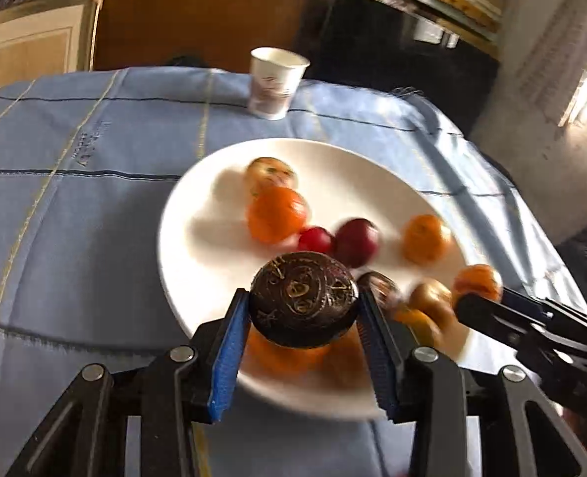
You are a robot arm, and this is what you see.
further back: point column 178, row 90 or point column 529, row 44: Point column 529, row 44
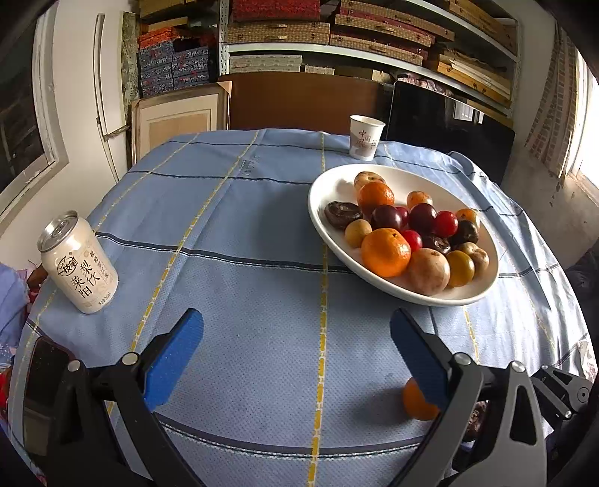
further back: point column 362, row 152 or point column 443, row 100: Point column 443, row 100
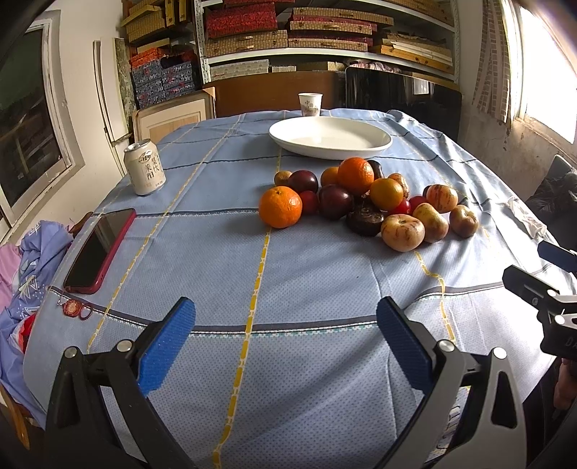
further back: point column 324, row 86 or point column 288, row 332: Point column 324, row 86
